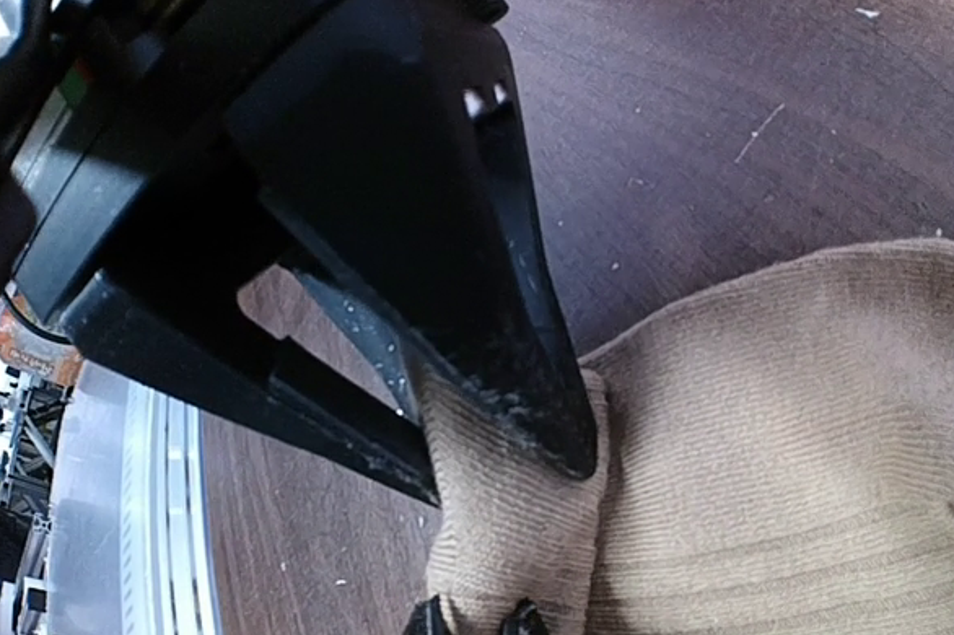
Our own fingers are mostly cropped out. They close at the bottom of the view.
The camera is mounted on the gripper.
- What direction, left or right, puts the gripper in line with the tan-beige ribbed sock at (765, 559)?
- Right
